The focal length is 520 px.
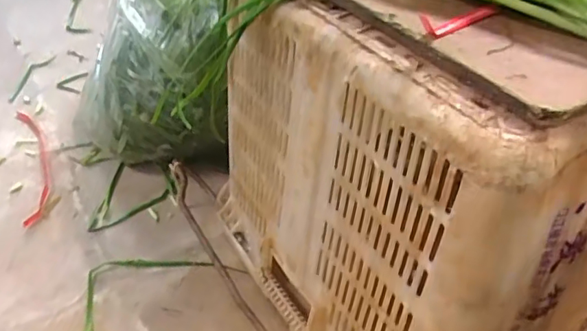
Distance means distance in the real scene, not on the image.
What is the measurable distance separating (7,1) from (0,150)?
47.7cm

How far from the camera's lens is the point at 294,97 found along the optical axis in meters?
0.47

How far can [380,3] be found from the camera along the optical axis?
41.2 cm

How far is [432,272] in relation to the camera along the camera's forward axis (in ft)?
1.26

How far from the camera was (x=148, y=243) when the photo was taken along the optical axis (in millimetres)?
712

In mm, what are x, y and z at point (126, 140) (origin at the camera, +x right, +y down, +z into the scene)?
(-246, -37, 765)

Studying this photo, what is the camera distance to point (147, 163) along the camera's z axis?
2.663ft

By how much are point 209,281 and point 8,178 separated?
38.2 centimetres

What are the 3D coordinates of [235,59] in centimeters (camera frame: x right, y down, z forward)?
(-6.3, -11.6, 56.5)

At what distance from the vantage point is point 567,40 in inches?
14.51

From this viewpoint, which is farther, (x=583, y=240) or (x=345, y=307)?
(x=345, y=307)

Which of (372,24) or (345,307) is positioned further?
(345,307)

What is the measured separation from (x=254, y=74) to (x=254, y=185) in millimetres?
142

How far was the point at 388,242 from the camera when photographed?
1.380 feet

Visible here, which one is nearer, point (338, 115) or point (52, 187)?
point (338, 115)

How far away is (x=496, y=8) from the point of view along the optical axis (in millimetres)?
394

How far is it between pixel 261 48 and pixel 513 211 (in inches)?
11.44

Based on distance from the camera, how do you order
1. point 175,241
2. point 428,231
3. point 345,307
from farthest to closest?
point 175,241 > point 345,307 > point 428,231

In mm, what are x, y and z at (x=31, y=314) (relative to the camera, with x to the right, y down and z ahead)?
(-322, 183, 636)

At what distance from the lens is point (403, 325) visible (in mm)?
437

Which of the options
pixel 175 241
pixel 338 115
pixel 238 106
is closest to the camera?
pixel 338 115

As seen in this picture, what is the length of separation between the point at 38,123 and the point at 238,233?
451mm

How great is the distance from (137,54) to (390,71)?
433 mm
